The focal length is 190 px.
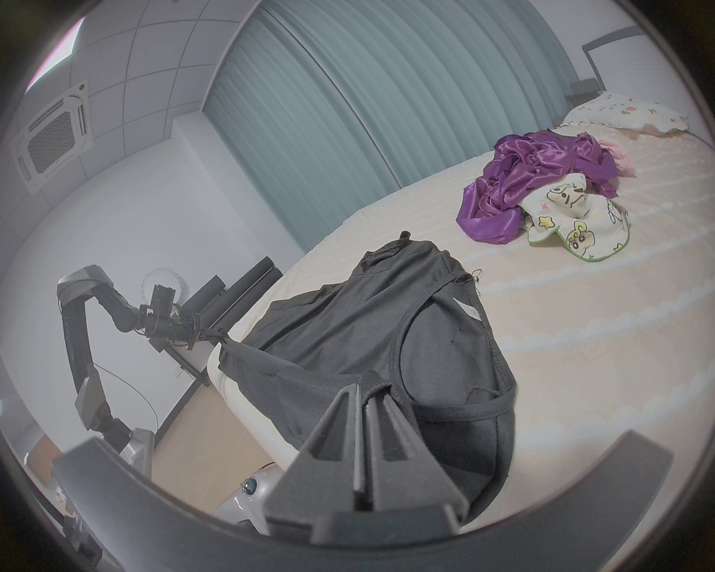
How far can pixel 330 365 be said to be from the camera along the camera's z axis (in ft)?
0.75

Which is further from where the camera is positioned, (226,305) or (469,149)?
(226,305)

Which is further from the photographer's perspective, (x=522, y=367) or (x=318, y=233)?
(x=318, y=233)

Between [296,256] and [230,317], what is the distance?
1191 millimetres

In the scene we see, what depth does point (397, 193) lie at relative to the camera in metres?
1.22

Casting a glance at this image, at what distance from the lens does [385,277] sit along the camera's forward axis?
31.3cm

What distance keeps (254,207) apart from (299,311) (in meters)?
2.40

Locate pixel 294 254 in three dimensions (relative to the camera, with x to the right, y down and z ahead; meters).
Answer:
(-0.870, -0.434, 2.587)

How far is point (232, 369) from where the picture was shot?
36.3cm

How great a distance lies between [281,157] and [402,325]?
2320 mm

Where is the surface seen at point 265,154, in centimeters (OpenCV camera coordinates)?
(-105.3, -151.8, 182.8)

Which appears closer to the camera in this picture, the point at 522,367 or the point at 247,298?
the point at 522,367

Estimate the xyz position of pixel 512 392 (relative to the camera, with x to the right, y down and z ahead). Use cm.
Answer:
(10.9, 7.4, 10.1)

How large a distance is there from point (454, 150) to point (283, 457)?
5.724ft

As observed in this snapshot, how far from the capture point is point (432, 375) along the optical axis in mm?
149

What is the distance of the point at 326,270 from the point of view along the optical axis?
2.004 ft

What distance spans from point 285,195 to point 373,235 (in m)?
1.98

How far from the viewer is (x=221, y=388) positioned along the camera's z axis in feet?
1.32

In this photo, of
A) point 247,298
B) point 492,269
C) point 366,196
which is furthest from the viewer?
point 247,298

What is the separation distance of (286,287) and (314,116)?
1683 mm

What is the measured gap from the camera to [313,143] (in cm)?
158.1

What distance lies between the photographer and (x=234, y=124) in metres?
1.68

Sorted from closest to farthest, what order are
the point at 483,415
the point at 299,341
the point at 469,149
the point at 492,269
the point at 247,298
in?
the point at 483,415 < the point at 492,269 < the point at 299,341 < the point at 469,149 < the point at 247,298
